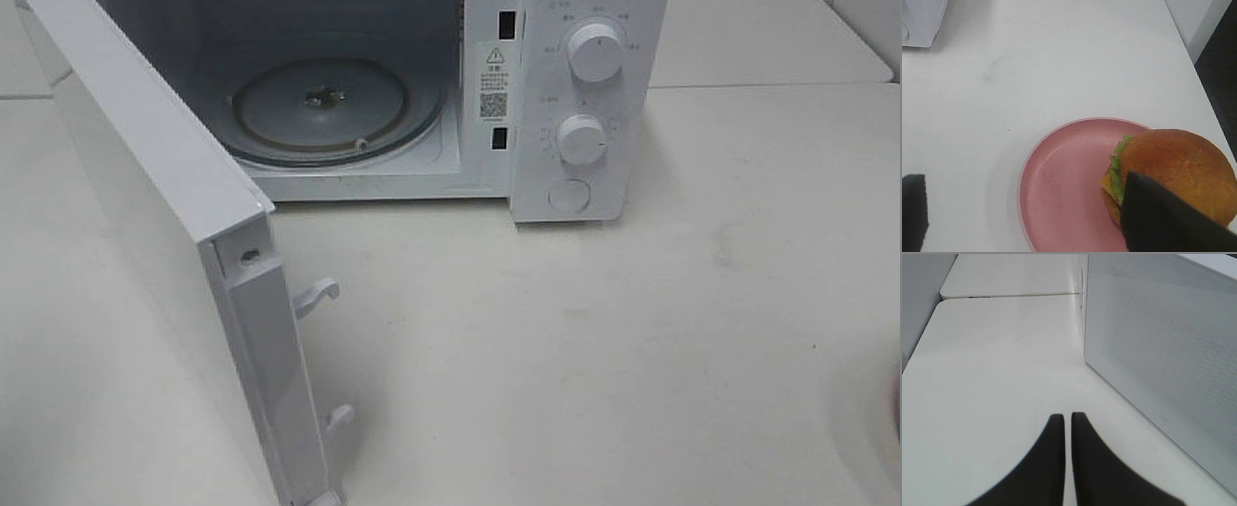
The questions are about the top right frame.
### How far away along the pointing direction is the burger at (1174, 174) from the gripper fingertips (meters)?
0.129 meters

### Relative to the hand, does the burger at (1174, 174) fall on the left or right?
Right

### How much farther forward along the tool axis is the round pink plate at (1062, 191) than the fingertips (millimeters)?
217 millimeters

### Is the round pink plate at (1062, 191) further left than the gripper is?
No

